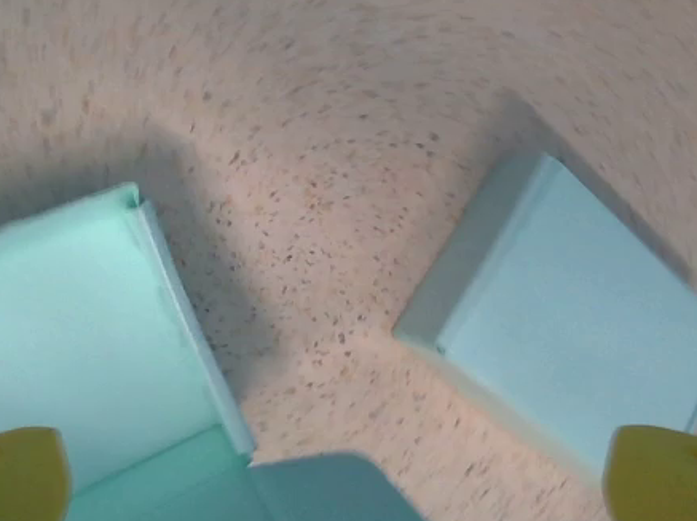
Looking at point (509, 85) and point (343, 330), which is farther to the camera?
point (509, 85)

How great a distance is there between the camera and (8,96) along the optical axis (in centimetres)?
22.8

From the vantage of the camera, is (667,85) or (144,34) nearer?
(144,34)

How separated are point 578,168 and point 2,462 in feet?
1.039

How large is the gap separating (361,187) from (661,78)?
0.658 ft

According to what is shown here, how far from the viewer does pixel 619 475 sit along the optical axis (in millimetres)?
93

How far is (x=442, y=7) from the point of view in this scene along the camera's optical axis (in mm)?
300

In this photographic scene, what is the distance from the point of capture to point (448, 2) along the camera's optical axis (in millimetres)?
301

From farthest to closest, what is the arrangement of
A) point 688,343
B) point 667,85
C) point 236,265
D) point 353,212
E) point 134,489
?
point 667,85, point 688,343, point 353,212, point 236,265, point 134,489

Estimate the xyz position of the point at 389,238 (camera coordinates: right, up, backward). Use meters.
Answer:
(0.019, 0.011, -0.294)

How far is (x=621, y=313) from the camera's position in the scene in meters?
0.297

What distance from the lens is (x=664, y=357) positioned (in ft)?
1.013

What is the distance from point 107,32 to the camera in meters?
0.241

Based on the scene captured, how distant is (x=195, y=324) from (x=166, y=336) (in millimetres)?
42

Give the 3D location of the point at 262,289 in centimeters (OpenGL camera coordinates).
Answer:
(-3.7, -1.2, -27.1)

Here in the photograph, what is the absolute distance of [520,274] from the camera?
0.899ft

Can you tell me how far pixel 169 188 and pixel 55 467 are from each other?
6.91 inches

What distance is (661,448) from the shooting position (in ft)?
0.273

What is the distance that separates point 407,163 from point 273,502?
0.532ft

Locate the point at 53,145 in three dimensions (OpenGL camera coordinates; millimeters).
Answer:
(-114, 45, -235)

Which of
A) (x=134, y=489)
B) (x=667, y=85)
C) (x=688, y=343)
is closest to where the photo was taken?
(x=134, y=489)

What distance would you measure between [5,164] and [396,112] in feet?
0.552

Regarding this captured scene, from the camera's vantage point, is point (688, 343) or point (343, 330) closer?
point (343, 330)
